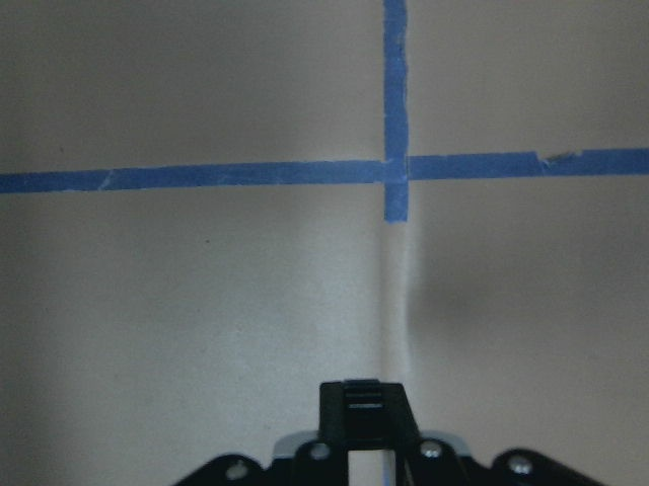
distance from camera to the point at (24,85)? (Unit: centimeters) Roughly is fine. 23
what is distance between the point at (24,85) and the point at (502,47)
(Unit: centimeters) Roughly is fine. 22
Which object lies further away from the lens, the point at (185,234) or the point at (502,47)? point at (185,234)
